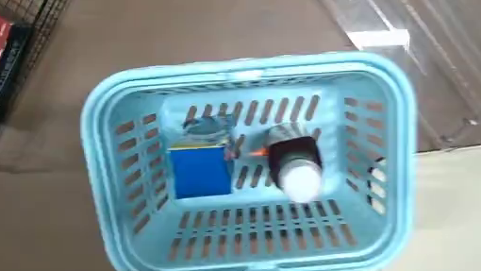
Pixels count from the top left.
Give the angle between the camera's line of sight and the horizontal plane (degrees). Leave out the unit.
80
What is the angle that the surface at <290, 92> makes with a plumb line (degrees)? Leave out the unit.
88
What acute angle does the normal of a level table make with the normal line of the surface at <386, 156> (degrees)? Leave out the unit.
85
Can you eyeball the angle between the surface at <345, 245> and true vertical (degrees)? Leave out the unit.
4
